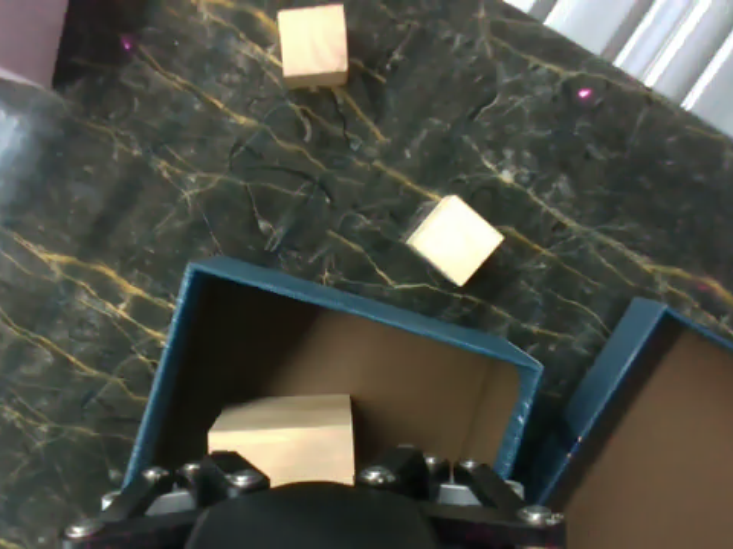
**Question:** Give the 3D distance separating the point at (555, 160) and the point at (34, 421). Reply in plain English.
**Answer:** Roughly 287mm.

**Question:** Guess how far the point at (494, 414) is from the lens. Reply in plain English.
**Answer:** About 331mm.

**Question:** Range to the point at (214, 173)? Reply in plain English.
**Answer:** Roughly 333mm from the viewpoint.

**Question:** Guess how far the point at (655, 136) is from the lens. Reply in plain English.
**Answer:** 342mm from the camera.

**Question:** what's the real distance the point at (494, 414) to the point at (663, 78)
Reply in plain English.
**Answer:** About 180mm.

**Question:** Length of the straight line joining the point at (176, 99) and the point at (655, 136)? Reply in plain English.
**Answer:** Around 232mm.

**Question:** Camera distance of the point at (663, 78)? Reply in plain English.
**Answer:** 342mm.

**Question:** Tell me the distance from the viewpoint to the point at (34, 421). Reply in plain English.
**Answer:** The depth is 337mm.

